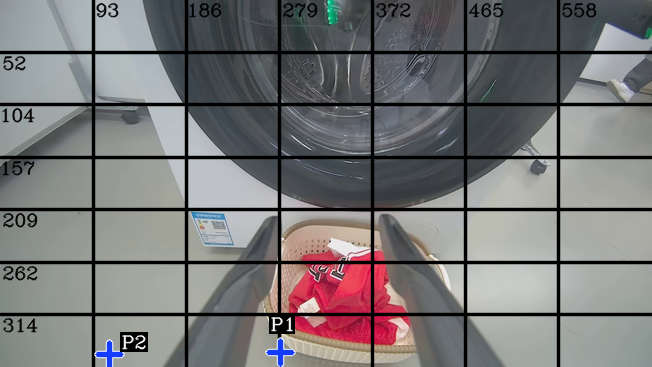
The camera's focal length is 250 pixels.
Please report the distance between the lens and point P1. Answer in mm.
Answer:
It's about 422 millimeters away.
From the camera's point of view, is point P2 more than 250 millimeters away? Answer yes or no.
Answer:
yes
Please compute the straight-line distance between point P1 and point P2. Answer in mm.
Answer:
About 254 millimeters.
